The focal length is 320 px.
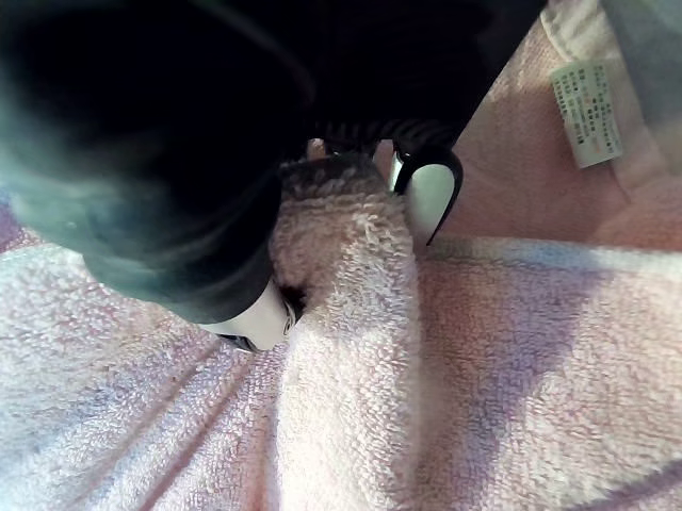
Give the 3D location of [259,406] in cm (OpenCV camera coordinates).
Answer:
(-2.6, 4.9, 11.7)

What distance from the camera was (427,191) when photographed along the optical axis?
0.08 meters

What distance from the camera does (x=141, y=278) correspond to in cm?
6.0

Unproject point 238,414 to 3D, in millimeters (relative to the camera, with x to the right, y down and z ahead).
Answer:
(-34, 52, 117)

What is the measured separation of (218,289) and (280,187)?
2.6 cm

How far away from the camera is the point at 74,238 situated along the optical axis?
0.167 ft

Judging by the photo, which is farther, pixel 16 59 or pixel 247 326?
pixel 247 326

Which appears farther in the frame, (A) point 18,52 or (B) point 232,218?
(B) point 232,218

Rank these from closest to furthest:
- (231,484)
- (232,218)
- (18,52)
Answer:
(18,52)
(232,218)
(231,484)

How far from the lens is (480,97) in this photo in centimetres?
6.8

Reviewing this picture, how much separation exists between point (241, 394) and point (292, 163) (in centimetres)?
8.5

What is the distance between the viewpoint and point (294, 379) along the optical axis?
10.8 cm

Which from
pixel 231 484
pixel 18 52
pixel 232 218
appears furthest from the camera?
pixel 231 484

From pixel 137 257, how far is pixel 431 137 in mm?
67

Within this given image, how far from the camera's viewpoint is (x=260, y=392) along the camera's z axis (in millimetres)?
117

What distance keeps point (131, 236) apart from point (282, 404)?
0.08 meters

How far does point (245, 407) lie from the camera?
117 millimetres

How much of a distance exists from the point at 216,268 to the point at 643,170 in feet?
0.62

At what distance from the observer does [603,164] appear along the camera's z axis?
0.15 m

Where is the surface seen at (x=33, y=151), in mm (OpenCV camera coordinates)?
(-36, -14, 39)

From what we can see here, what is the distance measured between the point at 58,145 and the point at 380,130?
0.06 metres

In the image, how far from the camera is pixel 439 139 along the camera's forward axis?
0.251 feet

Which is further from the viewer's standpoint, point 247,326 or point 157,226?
point 247,326
